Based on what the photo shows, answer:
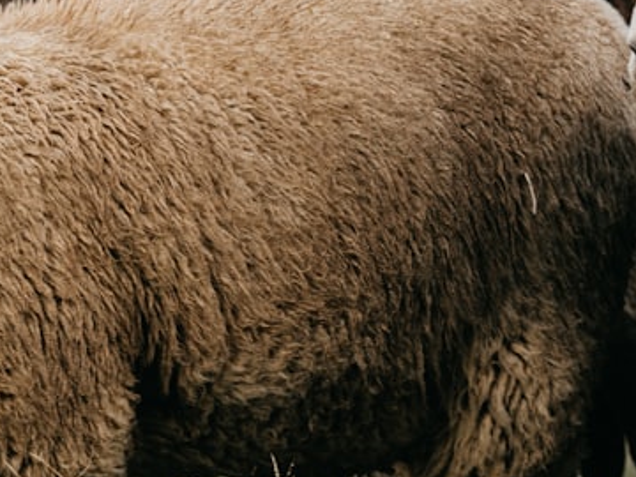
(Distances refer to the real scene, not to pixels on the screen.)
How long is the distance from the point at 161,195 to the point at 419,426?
790 mm

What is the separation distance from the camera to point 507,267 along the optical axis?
436 cm

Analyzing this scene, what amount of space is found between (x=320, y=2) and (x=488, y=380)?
2.93 ft

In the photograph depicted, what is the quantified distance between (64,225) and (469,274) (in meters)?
0.92

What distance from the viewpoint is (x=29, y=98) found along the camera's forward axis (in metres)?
3.94

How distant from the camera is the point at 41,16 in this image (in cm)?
421

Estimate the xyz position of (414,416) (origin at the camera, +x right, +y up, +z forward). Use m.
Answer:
(0.20, -0.38, 4.26)

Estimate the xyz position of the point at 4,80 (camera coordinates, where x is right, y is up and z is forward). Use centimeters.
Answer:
(-63, 32, 396)

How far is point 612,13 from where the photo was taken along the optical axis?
482 cm

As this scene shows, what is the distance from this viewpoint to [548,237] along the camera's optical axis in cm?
441

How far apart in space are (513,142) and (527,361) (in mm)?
474

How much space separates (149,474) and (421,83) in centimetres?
101

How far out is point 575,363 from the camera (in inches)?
174

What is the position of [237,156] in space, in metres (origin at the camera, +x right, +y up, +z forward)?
(-0.16, 0.17, 4.04)

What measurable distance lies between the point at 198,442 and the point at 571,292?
0.93 meters

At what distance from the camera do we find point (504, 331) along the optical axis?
4344 millimetres

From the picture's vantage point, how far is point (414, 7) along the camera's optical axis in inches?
174

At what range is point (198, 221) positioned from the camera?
399 centimetres
